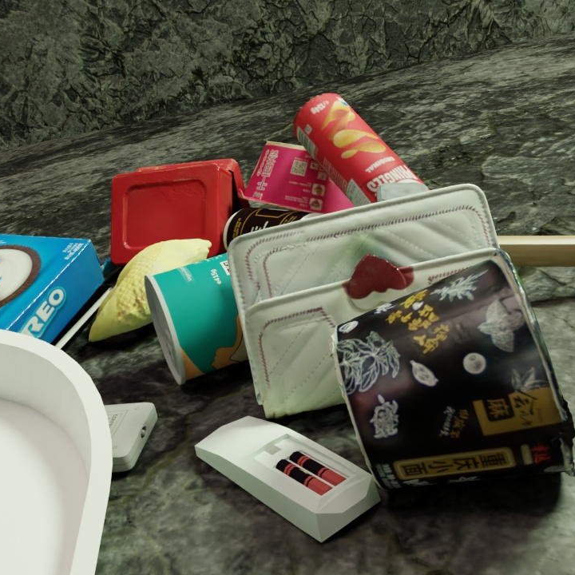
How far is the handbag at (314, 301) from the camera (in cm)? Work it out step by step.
Edges: (237, 306), (499, 244)
Actual size ≈ 20.2 cm
Apparent size = √((499 - 237)² + (306 - 244)²) = 269 px
Focal length ≈ 730 px
Distance from the camera = focal length · actual size / apparent size = 730 · 20.2 / 269 = 54.8 cm
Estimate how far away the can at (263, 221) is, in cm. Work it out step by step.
Edges: (224, 247), (319, 213)
Actual size ≈ 11.7 cm
Apparent size = √((319 - 224)² + (247 - 213)²) = 101 px
Distance from the camera = focal length · actual size / apparent size = 730 · 11.7 / 101 = 84.6 cm
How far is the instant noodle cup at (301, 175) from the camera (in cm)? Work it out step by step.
Edges: (243, 194), (352, 205)
Actual size ≈ 13.8 cm
Apparent size = √((352 - 243)² + (205 - 194)²) = 110 px
Distance from the camera = focal length · actual size / apparent size = 730 · 13.8 / 110 = 91.6 cm
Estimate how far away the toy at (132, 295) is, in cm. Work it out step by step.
Edges: (188, 238), (99, 341)
Actual size ≈ 14.7 cm
Apparent size = √((188 - 99)² + (341 - 238)²) = 136 px
Distance from the camera = focal length · actual size / apparent size = 730 · 14.7 / 136 = 78.9 cm
